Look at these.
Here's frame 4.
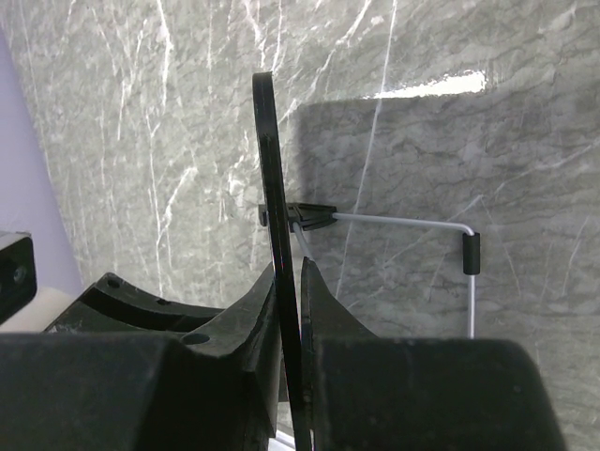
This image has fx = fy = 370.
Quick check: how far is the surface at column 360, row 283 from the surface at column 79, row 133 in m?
0.507m
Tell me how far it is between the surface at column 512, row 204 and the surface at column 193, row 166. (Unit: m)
0.315m
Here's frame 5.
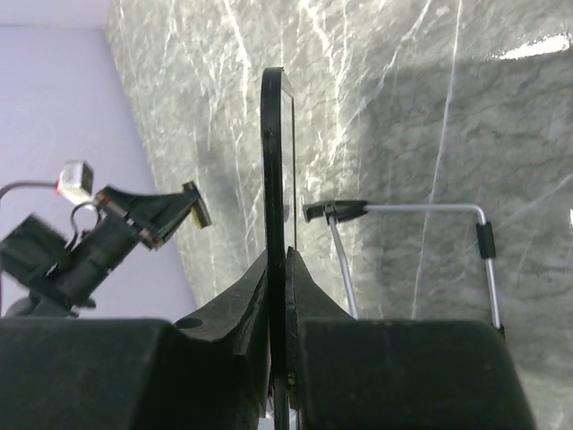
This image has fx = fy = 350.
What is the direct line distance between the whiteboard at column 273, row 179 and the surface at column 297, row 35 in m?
0.284m
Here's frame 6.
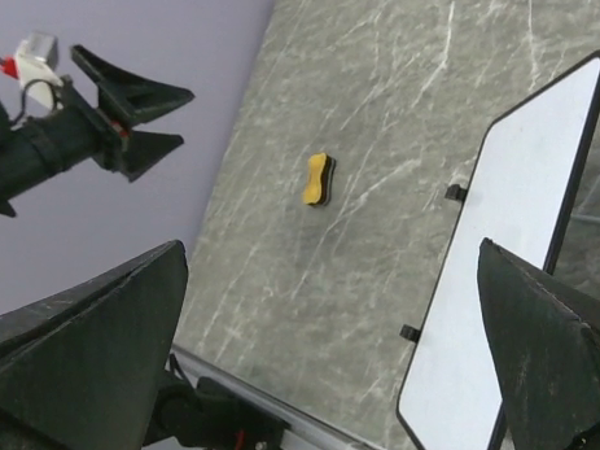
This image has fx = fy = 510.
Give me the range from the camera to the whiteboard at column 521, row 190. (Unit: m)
0.346m
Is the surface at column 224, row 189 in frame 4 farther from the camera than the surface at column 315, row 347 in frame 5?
yes
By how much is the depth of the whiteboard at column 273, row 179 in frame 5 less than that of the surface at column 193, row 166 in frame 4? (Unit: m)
0.301m
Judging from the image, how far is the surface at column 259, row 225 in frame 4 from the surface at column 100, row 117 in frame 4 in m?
0.320m
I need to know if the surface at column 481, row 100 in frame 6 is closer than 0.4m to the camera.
no
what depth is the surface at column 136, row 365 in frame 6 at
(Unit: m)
0.121m
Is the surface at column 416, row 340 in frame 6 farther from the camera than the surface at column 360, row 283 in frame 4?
yes
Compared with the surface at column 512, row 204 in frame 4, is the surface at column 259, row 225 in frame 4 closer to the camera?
no
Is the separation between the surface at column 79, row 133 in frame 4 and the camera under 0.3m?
no
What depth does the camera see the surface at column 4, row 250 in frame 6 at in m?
0.792m
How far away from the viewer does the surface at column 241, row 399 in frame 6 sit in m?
0.688m
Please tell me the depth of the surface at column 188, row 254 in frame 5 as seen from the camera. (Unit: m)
0.776m
